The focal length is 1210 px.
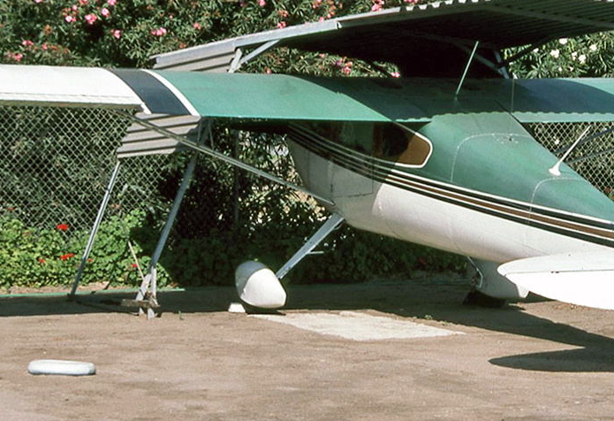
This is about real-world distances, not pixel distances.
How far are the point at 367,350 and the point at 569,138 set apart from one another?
9.00 m

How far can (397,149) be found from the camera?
12525 mm

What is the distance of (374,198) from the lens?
1289 centimetres

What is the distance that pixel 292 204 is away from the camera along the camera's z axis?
1670 cm

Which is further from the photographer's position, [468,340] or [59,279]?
[59,279]

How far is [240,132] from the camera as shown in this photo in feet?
54.4

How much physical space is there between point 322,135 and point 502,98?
211 centimetres

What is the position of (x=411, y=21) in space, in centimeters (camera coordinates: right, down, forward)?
(106, -191, 1215)

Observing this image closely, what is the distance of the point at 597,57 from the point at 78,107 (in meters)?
9.89

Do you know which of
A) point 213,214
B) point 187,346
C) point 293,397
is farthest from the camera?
point 213,214

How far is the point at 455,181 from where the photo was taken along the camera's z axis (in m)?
11.7

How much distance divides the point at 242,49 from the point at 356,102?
5.23ft

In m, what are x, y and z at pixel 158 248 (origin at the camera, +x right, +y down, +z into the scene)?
(-1.58, 0.41, 13.00)

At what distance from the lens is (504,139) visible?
38.3 ft

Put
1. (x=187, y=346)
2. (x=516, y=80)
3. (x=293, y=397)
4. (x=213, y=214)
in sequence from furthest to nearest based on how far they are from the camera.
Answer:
(x=213, y=214), (x=516, y=80), (x=187, y=346), (x=293, y=397)

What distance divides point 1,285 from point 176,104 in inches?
164

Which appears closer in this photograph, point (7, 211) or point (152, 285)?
point (152, 285)

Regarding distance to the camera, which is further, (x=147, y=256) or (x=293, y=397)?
(x=147, y=256)

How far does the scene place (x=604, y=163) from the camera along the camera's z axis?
61.3ft

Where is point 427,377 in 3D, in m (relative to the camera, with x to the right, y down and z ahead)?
(0.95, 1.32, 9.52)

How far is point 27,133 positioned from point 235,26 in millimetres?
3040

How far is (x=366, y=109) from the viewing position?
12506 mm

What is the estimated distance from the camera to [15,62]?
15.5 meters
